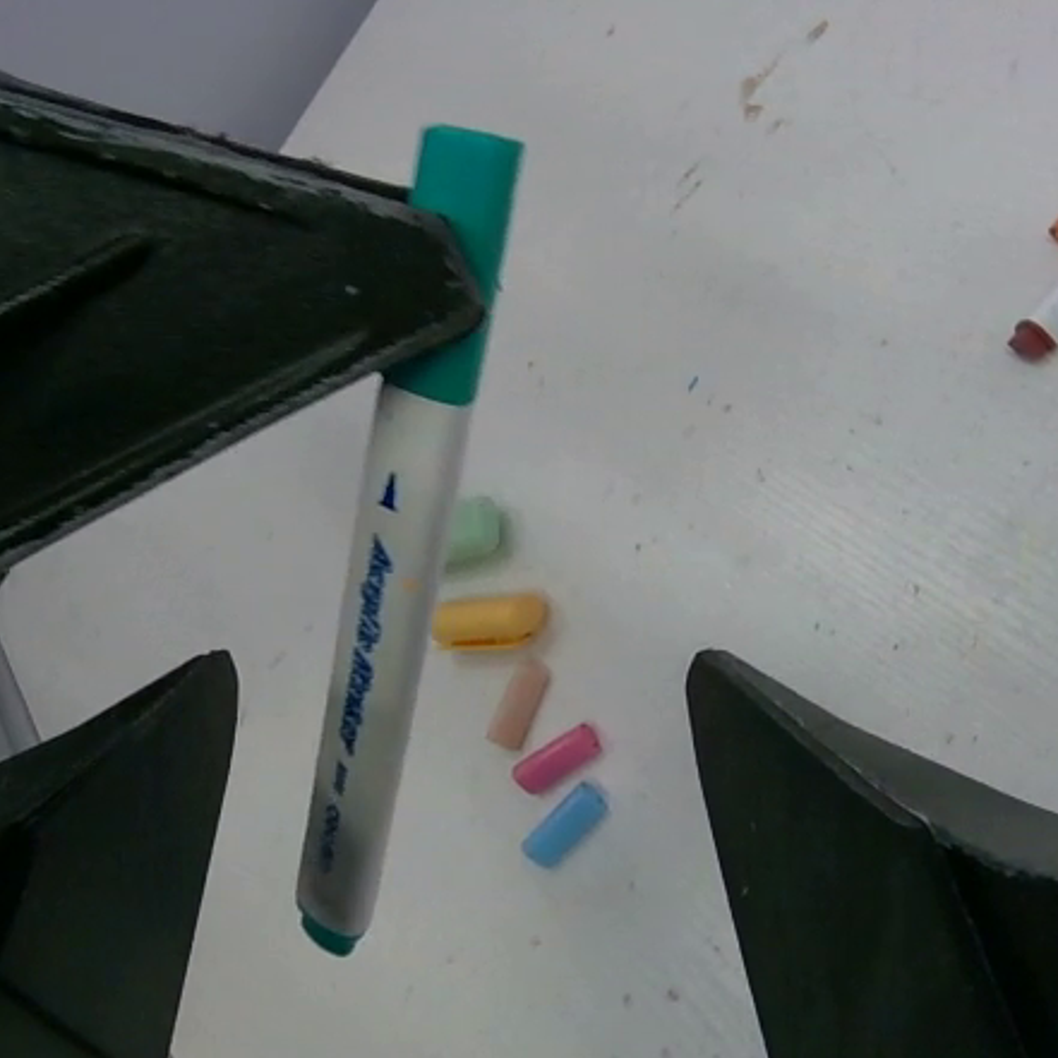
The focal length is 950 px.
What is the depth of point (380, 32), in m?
0.558
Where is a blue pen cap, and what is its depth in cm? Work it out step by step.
Location: (576, 816)
Edge pixels: (531, 860), (601, 791)
Size in pixels = √((601 − 531)² + (860 − 791)²) = 98 px
Real size ≈ 3.3 cm
Distance from the camera = focal length × real size / size in pixels = 950 × 3.3 / 98 = 32.0 cm
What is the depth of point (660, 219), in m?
0.381
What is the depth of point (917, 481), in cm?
28.7
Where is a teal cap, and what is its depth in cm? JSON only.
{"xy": [469, 169], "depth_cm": 10.3}
